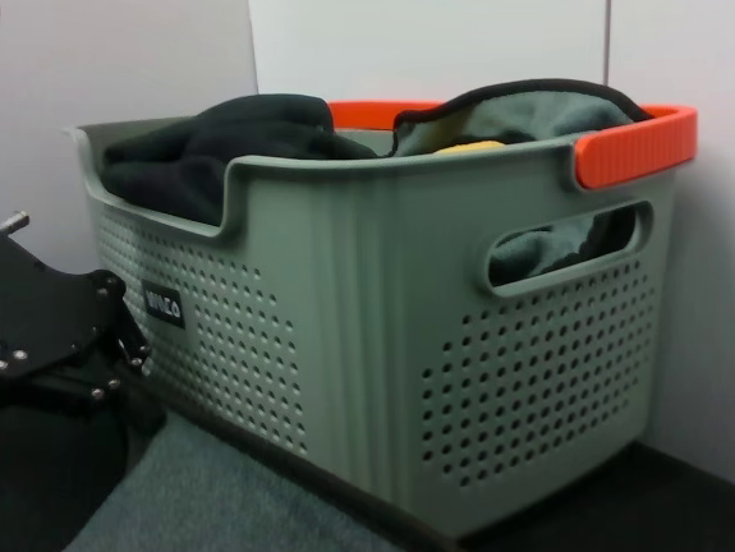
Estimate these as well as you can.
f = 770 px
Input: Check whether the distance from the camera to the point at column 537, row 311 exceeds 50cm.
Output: no
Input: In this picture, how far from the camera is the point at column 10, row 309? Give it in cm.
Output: ~36.8cm
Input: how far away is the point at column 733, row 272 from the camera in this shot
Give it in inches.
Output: ~18.2in
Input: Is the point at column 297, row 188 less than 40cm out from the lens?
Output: yes
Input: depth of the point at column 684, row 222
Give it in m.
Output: ~0.481m
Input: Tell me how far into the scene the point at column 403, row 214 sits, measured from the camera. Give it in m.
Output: ~0.309m
